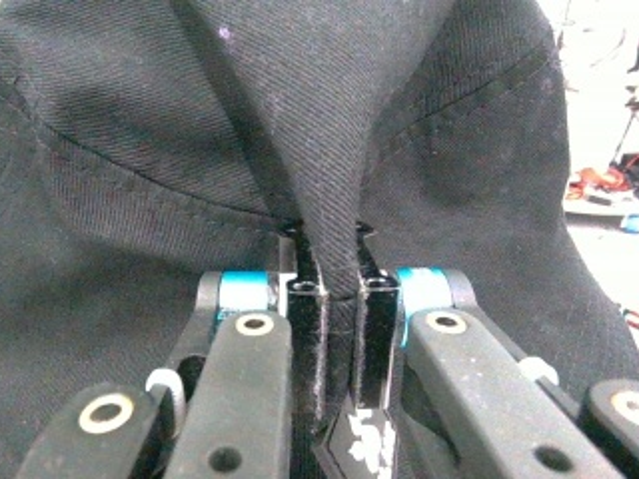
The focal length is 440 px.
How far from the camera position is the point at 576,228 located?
8.731 feet

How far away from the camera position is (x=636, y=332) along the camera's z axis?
5.053 feet

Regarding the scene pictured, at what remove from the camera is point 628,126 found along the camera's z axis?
289.5 centimetres

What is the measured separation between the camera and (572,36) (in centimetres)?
246.5

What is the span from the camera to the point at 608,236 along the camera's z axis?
2.564 metres

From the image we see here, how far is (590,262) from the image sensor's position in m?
2.280

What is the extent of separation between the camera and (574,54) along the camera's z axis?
2489 millimetres

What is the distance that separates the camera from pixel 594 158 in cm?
281.7
